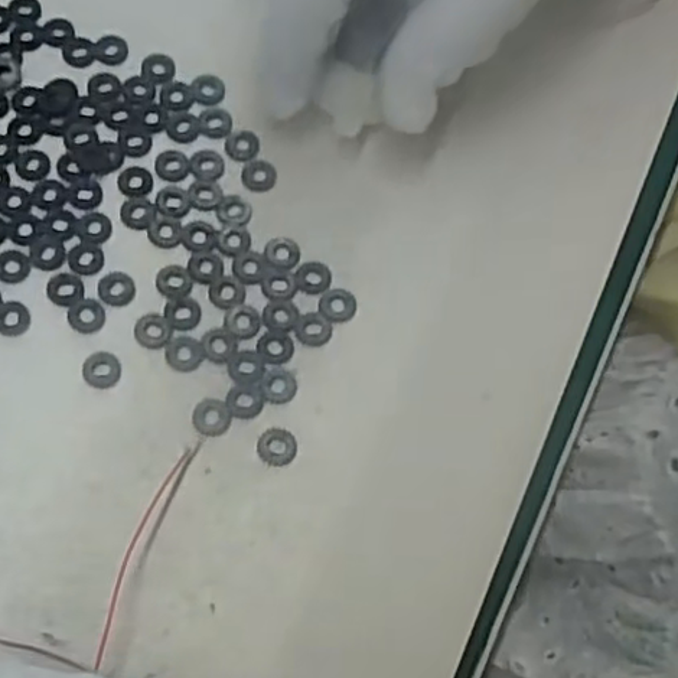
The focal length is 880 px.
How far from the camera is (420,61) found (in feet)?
0.85

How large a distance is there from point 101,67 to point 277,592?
174 millimetres

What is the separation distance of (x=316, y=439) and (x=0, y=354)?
0.09 m

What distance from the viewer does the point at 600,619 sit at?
1.022 ft

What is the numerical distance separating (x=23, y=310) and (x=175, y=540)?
0.260 ft

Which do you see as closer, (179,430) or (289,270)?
(179,430)

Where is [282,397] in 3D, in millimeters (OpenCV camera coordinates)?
(-16, 16, 246)

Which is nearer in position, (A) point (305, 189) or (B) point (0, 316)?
(B) point (0, 316)

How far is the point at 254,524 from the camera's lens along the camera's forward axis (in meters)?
0.23

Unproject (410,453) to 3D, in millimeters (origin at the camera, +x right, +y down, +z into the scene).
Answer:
(19, 32, 244)

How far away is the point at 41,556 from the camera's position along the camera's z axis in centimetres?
21.9

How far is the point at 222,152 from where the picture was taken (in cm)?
27.7

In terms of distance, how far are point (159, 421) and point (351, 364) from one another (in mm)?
57

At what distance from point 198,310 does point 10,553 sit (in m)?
0.09

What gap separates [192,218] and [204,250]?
11mm

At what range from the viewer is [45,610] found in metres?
0.21

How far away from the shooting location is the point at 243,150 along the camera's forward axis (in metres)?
0.28

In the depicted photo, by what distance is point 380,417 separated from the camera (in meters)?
0.25

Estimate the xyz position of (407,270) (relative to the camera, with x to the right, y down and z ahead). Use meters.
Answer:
(0.020, -0.020, 0.270)

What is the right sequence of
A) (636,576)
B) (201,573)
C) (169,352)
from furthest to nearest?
1. (636,576)
2. (169,352)
3. (201,573)

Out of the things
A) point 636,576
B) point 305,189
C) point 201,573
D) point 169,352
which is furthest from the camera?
point 636,576

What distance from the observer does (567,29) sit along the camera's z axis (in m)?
0.32

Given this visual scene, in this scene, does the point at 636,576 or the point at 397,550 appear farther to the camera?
the point at 636,576
